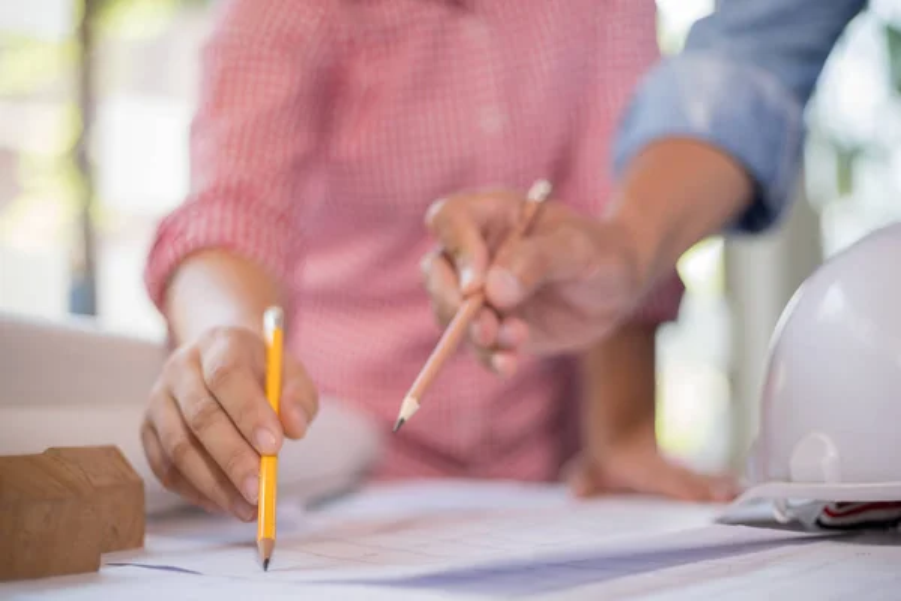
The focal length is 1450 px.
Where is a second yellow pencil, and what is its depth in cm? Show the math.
Pixel: (269, 460)
Edges: (263, 568), (275, 307)
Size in the image = sqrt((275 - 263)^2 + (568 - 307)^2) = 261 px
Physical size: about 14.0 cm
Distance = focal length * physical size / size in the image = 1450 * 14.0 / 261 = 77.8 cm
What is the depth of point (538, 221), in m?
0.972
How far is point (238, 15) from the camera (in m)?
1.121
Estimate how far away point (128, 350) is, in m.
1.060
